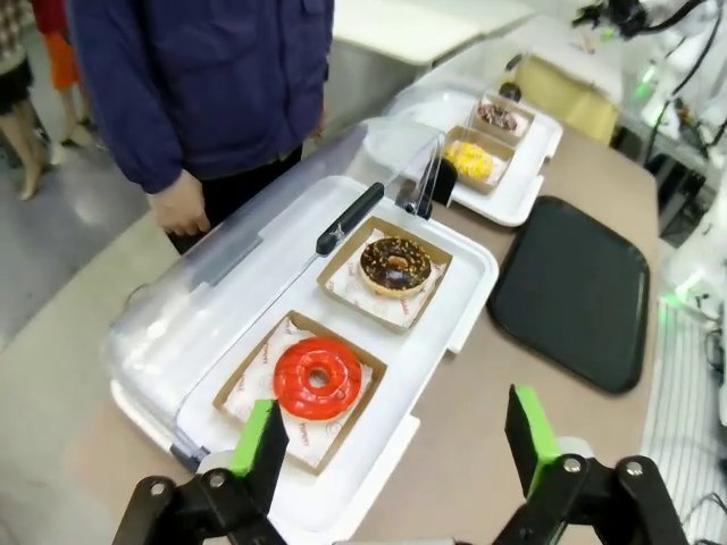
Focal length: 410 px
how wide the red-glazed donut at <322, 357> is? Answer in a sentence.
The true width of the red-glazed donut at <322, 357> is 9.0 cm.
